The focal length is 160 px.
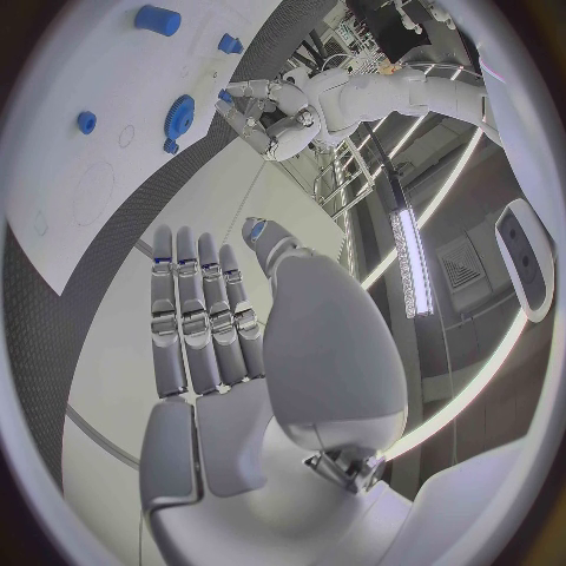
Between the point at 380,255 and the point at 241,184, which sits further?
the point at 380,255

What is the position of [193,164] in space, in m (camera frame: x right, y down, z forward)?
(-0.224, -0.253, 0.346)

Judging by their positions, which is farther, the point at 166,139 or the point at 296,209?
the point at 296,209

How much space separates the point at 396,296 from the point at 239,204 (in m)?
2.146

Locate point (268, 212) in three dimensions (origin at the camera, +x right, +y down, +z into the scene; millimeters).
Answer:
(-72, -411, 1127)

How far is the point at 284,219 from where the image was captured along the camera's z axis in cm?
119.3

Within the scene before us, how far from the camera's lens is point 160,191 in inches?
10.24

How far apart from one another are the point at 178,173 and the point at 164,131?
0.161 metres

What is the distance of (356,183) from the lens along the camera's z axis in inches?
101.80

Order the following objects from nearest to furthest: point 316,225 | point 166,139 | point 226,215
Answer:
point 166,139 → point 226,215 → point 316,225

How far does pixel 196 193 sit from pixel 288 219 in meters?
0.685

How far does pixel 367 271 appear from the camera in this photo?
2358 mm

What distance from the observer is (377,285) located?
85.15 inches

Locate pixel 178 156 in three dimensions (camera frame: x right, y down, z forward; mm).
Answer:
(-201, -205, 246)

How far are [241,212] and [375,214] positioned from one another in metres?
2.407

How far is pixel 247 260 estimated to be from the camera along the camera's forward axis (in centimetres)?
110.8

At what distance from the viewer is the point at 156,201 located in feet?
0.857

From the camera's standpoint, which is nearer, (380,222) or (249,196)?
(249,196)

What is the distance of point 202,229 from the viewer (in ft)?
3.054

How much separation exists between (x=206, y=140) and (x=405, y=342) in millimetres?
2385

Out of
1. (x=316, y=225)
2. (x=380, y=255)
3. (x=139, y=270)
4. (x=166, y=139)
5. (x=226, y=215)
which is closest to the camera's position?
(x=166, y=139)

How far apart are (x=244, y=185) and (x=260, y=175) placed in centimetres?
13.4

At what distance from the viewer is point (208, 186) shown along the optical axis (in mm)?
908
